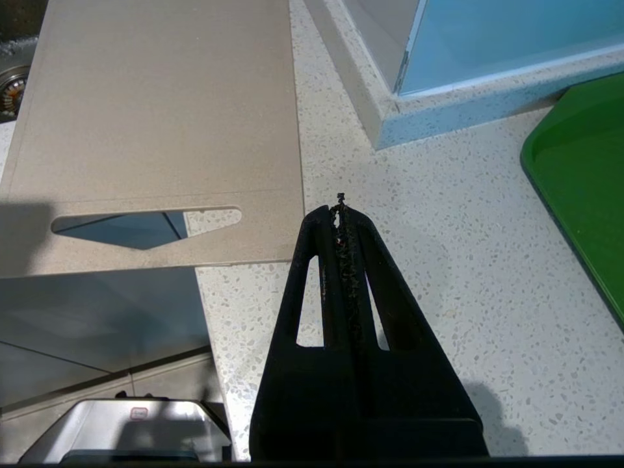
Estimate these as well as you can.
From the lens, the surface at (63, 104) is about 39.3 cm away.
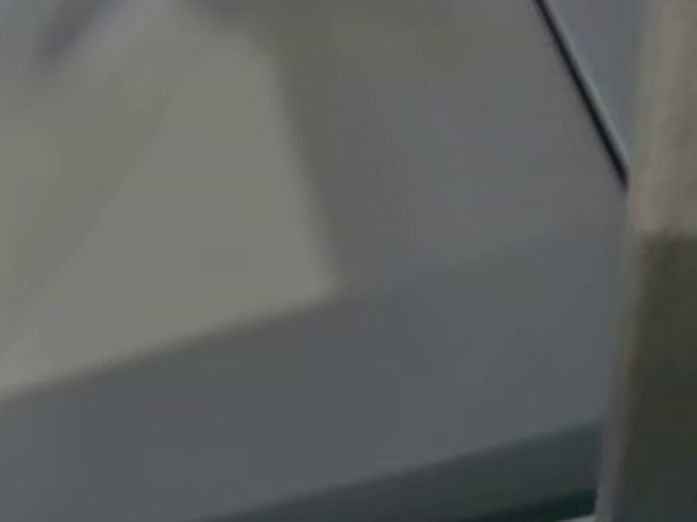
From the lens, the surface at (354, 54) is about 34.4 cm away.
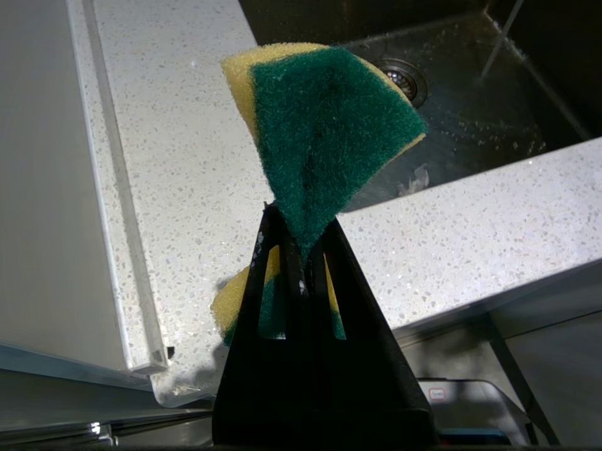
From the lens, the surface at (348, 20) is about 64.2 cm away.
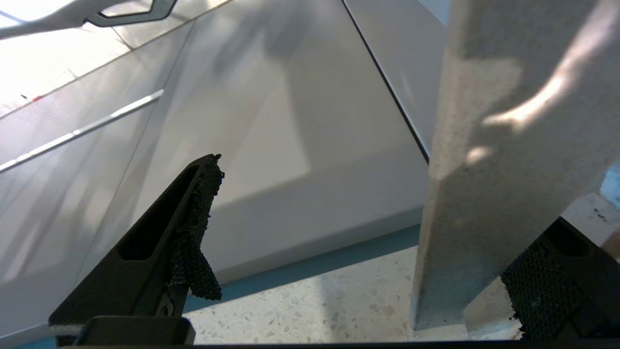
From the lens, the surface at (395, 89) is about 26.5 cm away.
